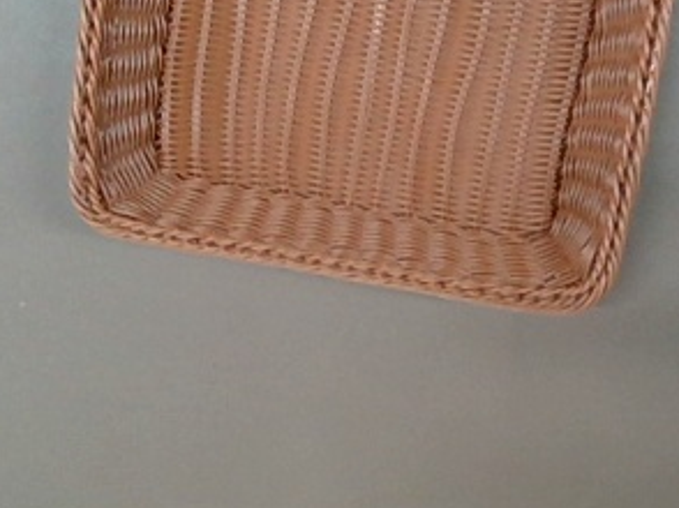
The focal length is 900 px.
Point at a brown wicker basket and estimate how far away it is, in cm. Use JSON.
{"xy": [361, 70], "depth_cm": 59.0}
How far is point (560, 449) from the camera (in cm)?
63.8
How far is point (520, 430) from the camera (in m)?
0.637
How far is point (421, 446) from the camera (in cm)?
64.0
